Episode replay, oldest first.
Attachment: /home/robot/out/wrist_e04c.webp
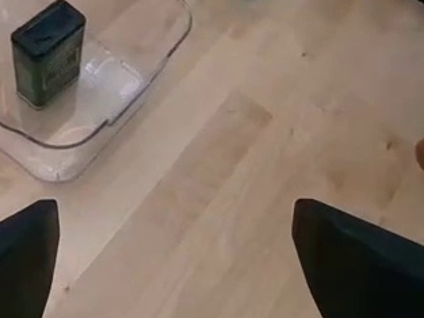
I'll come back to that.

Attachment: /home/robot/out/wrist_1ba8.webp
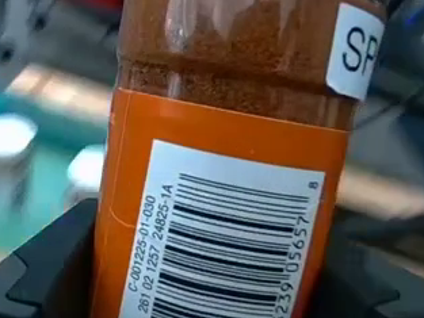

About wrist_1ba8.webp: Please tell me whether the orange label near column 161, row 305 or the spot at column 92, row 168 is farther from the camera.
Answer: spot at column 92, row 168
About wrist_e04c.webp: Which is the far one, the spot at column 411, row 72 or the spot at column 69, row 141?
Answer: spot at column 411, row 72
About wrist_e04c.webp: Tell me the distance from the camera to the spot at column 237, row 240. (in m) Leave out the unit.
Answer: 0.401
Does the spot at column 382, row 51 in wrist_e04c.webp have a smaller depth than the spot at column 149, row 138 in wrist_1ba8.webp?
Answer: no
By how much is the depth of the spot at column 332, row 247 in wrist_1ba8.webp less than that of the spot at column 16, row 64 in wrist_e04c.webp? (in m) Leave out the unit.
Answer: 0.249
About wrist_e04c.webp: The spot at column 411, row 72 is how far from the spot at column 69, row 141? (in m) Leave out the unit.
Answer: 0.403
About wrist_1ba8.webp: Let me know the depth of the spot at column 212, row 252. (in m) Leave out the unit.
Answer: 0.068
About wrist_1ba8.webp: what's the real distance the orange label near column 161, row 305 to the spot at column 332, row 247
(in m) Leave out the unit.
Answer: 0.032
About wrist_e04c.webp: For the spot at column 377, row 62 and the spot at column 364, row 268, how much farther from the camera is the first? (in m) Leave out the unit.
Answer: 0.459
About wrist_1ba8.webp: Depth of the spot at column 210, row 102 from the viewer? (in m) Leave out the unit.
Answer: 0.066
